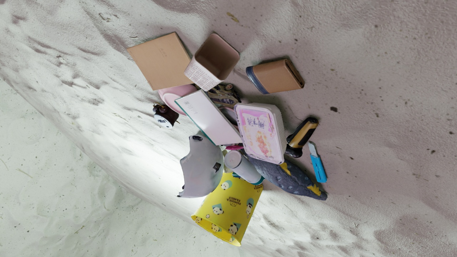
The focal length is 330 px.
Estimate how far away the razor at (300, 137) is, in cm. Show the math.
Edges: (310, 116), (289, 155)
Real size across the view: about 11.8 cm
Size in the image = sqrt((310 - 289)^2 + (155 - 116)^2) = 44 px
Depth = focal length * real size / size in the image = 330 * 11.8 / 44 = 88.5 cm
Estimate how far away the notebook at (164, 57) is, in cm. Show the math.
Edges: (141, 71), (189, 55)
Real size across the view: about 14.3 cm
Size in the image = sqrt((189 - 141)^2 + (71 - 55)^2) = 51 px
Depth = focal length * real size / size in the image = 330 * 14.3 / 51 = 92.5 cm
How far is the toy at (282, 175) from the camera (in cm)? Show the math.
Edges: (247, 155), (319, 199)
Real size across the view: about 28.0 cm
Size in the image = sqrt((319 - 247)^2 + (199 - 155)^2) = 84 px
Depth = focal length * real size / size in the image = 330 * 28.0 / 84 = 110.0 cm
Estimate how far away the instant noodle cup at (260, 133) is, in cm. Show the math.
Edges: (255, 102), (269, 162)
Real size across the view: about 16.7 cm
Size in the image = sqrt((269 - 255)^2 + (162 - 102)^2) = 62 px
Depth = focal length * real size / size in the image = 330 * 16.7 / 62 = 88.9 cm
